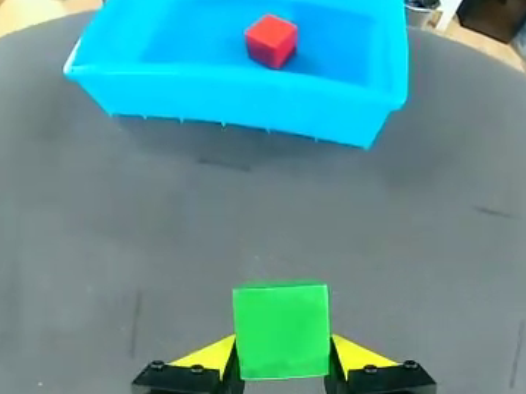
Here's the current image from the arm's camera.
i wonder if the small green cube located at (280, 327) is wider than 0.017 meters
Yes.

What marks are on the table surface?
dark scuffs or scratches

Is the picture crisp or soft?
somewhat soft and blurry

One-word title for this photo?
Cubes

How far does the camera sit from the small green cube located at (280, 327) (m)?
0.103 meters.

